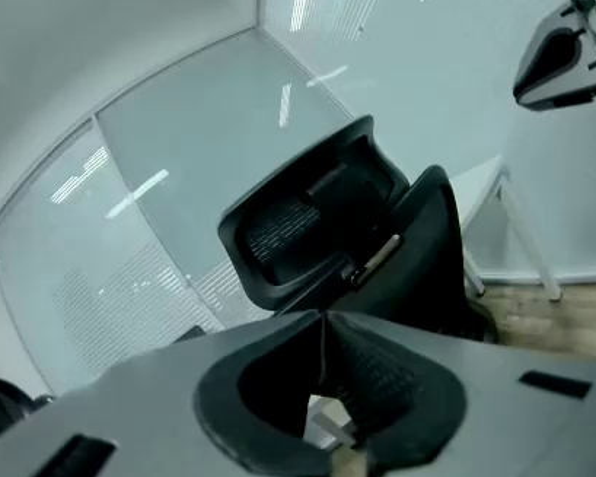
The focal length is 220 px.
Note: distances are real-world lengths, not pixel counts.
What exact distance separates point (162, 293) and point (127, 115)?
3.454 ft

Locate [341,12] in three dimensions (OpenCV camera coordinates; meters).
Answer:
(0.179, -1.034, 0.684)

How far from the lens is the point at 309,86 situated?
118.7 cm

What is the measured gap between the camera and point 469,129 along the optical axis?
653 mm

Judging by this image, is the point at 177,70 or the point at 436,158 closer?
the point at 436,158

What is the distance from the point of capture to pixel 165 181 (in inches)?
41.32

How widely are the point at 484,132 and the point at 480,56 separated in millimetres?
293

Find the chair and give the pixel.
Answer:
(335, 225)

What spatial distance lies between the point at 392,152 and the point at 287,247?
1075 mm

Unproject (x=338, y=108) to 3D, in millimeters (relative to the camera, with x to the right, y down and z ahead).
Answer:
(244, -801, 1194)

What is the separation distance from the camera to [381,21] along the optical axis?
0.596m

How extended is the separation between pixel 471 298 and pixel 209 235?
1.603 m

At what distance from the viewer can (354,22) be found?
682 mm

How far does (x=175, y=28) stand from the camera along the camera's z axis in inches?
40.15

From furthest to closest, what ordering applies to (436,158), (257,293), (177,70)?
(177,70), (436,158), (257,293)

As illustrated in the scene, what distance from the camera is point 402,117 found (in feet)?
2.913

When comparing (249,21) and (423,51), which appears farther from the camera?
(249,21)

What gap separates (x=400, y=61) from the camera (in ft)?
2.240
